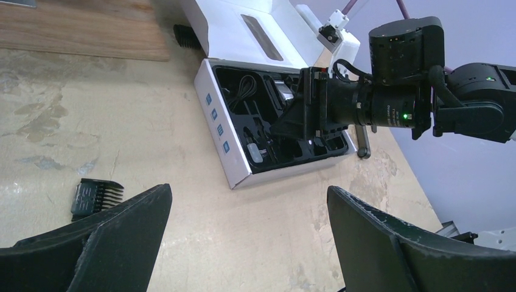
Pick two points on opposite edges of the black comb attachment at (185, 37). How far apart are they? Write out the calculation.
Real size ≈ 5.4 cm
Endpoints: (179, 24), (191, 48)
Size in pixels = sqrt((191 - 179)^2 + (48 - 24)^2) = 27 px
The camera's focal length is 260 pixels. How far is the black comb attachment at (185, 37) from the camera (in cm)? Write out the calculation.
Distance = focal length * real size / size in pixels = 260 * 5.4 / 27 = 52.0 cm
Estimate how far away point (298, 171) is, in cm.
47.5
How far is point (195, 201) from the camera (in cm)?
36.3
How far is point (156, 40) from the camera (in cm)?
44.7
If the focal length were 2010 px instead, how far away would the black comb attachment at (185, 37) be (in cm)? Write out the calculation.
Distance = focal length * real size / size in pixels = 2010 * 5.4 / 27 = 402.0 cm
